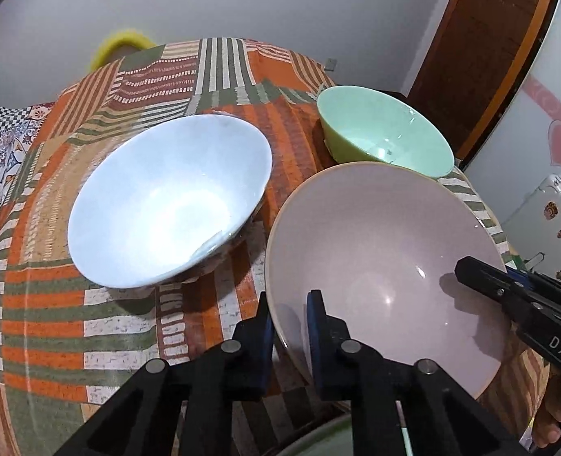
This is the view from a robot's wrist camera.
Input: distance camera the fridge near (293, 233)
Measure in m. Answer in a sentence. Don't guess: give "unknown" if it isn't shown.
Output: unknown
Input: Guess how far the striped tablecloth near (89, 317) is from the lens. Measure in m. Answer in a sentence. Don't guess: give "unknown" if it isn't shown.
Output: Looking through the camera, the striped tablecloth near (89, 317) is about 0.135 m away.
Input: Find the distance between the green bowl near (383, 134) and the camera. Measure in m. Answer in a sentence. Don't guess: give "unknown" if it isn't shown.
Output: The camera sees the green bowl near (383, 134) at a depth of 0.250 m.
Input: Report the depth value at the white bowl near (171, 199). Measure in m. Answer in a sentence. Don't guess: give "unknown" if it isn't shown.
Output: The white bowl near (171, 199) has a depth from the camera of 0.183 m.
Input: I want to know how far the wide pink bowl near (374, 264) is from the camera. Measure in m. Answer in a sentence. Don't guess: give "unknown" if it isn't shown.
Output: From where the picture was taken, the wide pink bowl near (374, 264) is about 0.166 m away.
